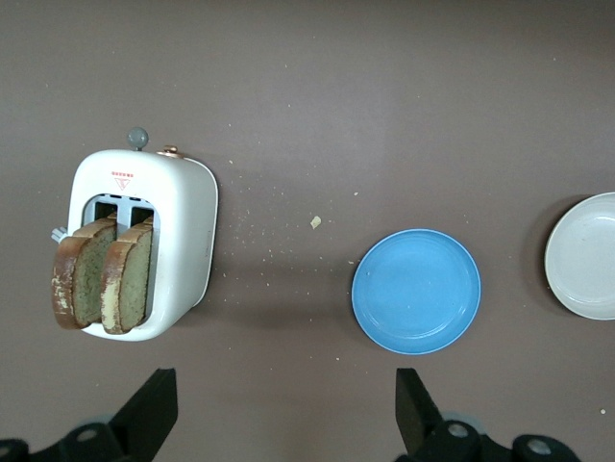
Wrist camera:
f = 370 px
Is the straight-line distance between the gripper's fingertips and the white toaster at most 200 mm?
Answer: no
In this frame, does nudging the gripper right put more distance between it and the slice?
Answer: yes
